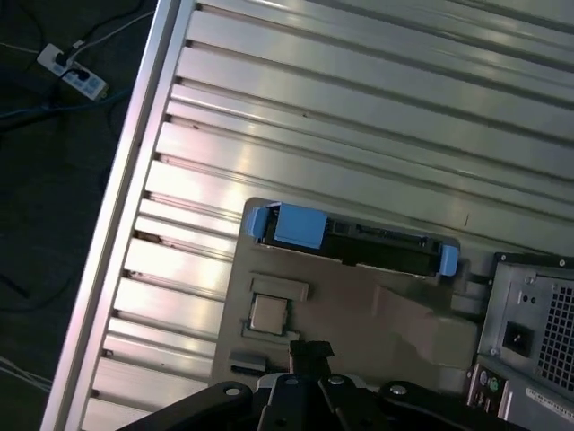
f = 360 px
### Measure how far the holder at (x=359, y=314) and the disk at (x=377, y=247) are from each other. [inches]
6.5 inches

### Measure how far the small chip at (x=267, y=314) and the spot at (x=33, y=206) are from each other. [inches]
46.5 inches

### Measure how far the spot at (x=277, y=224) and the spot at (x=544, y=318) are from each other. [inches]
10.1 inches

